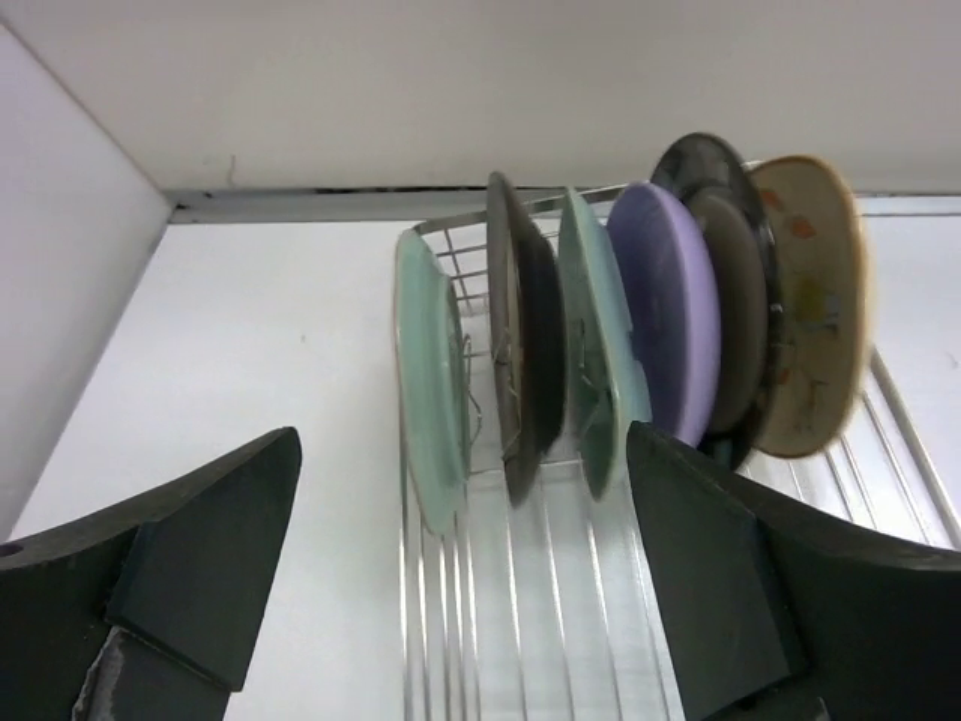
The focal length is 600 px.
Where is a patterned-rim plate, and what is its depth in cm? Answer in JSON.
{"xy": [736, 196], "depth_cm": 32.1}
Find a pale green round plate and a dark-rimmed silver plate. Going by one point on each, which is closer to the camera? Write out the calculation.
Pale green round plate: pixel (428, 376), depth ≈ 32.9 cm
Dark-rimmed silver plate: pixel (526, 331), depth ≈ 29.7 cm
Comparison: 29.7 < 32.9
Answer: dark-rimmed silver plate
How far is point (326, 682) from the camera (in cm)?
42.4
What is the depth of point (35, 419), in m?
0.594
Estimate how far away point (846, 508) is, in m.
0.419
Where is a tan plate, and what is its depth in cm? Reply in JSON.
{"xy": [811, 301], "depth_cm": 32.9}
